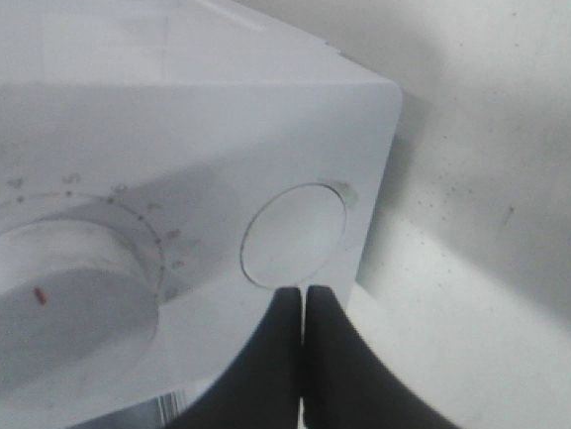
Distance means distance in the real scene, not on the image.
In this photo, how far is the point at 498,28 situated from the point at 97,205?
11.1 centimetres

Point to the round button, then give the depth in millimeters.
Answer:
[295, 237], 145 millimeters

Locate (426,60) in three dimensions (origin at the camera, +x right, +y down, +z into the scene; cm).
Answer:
(4.4, -4.8, 15.2)

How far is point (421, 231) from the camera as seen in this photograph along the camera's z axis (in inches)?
6.47

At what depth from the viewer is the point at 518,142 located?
130mm

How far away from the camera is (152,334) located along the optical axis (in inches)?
4.55

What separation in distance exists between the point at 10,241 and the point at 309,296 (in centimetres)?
6.1

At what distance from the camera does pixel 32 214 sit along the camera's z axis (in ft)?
0.337

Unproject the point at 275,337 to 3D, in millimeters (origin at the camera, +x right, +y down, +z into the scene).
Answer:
(-2, 23, 92)

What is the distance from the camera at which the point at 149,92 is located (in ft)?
0.339

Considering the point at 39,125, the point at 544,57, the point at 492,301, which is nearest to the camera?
the point at 39,125

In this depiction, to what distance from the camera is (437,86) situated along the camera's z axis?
15.0 centimetres

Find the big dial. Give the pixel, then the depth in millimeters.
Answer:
[60,292], 97 millimeters

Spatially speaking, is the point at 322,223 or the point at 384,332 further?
the point at 384,332

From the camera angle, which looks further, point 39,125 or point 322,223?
point 322,223

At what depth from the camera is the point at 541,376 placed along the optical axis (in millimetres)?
135

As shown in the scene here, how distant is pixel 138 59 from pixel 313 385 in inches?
3.22

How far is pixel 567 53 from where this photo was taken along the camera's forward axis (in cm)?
11.6
